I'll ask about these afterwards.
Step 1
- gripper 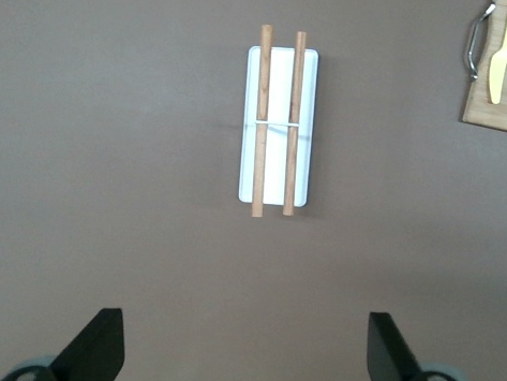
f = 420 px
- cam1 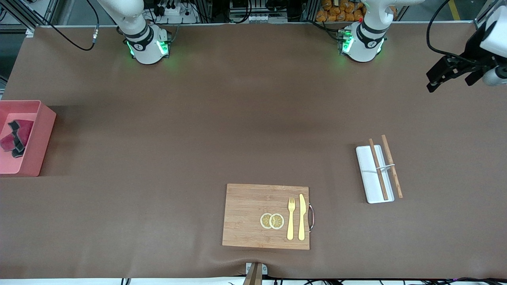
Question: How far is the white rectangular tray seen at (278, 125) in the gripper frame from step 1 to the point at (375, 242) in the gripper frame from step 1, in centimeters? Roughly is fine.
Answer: 25 centimeters.

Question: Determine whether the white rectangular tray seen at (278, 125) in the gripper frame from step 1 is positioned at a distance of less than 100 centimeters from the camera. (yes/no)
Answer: Yes.

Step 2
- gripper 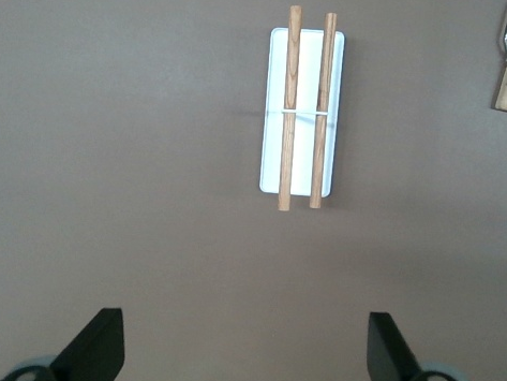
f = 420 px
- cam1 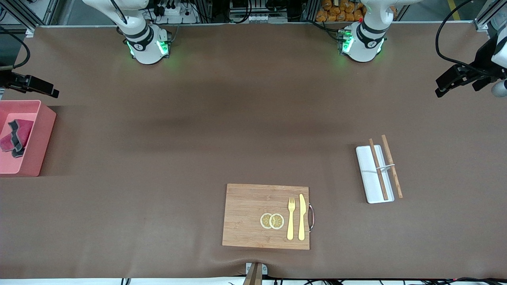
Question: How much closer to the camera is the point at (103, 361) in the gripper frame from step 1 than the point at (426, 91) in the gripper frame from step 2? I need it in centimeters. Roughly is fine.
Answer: 45 centimeters.

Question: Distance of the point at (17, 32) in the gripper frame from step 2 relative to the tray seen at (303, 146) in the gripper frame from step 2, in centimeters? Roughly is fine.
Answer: 47 centimeters.

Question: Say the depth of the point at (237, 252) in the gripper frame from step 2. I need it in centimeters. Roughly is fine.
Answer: 66 centimeters.

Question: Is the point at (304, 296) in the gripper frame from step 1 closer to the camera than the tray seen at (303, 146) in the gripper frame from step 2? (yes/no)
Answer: No.

